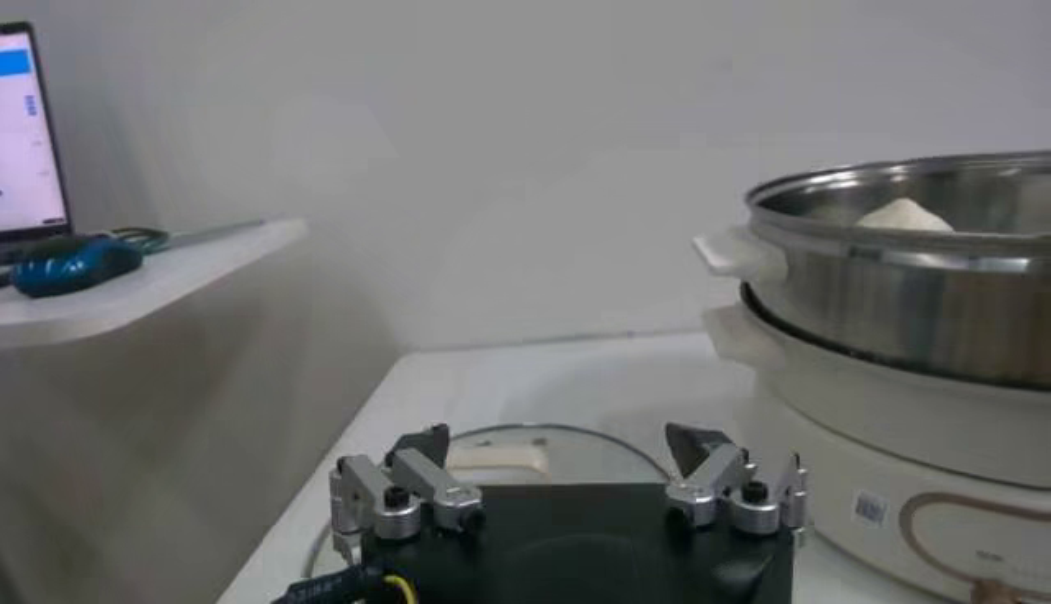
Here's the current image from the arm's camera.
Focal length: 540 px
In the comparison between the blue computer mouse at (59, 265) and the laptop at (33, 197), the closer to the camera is the blue computer mouse.
